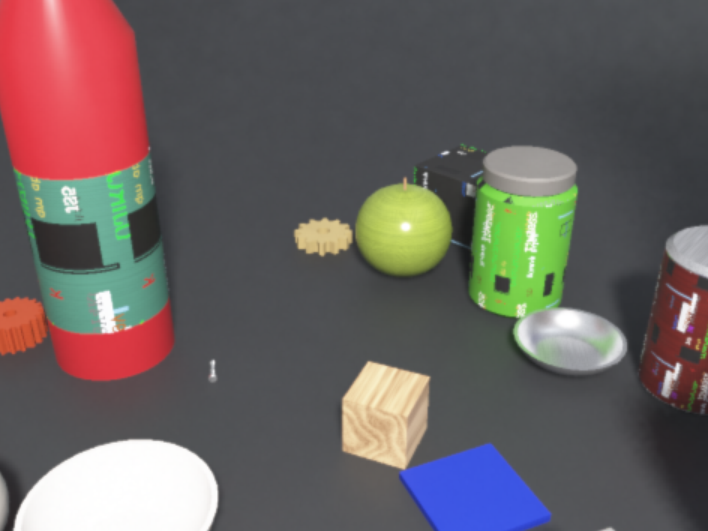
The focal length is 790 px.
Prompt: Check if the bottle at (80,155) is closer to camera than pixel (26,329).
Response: yes

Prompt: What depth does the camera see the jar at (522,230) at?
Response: 59.3 centimeters

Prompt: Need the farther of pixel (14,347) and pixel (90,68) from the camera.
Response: pixel (14,347)

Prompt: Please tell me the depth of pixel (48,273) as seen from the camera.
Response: 53.2 centimeters

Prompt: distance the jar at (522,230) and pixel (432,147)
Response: 39.8 centimeters

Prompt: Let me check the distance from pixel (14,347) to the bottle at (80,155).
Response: 19.0 centimeters

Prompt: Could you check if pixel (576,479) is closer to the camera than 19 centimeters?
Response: no

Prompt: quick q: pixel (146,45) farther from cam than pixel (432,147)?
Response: yes

